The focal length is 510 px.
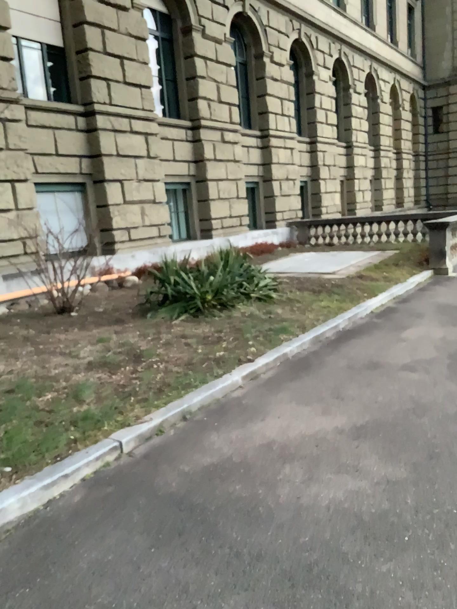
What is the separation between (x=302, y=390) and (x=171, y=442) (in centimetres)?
134

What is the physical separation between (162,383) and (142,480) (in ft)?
4.54

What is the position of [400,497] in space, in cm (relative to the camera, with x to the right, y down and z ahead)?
(91, 105, 269)

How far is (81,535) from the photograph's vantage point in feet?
8.29

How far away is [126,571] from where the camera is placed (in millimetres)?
2256

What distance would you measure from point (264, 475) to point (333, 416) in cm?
95

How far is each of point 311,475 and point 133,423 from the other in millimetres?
1327

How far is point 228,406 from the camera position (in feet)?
13.2

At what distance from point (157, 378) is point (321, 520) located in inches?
87.5

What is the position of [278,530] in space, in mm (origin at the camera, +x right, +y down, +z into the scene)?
(248, 1131, 2473)

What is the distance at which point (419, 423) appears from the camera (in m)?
3.51

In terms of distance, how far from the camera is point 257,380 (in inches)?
181

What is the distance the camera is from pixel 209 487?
113 inches

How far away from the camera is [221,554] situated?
2.33m

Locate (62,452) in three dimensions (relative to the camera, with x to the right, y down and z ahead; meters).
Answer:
(-1.05, 0.97, 3.21)

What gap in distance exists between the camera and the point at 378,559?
7.38 feet

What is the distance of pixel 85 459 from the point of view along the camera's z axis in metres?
3.15
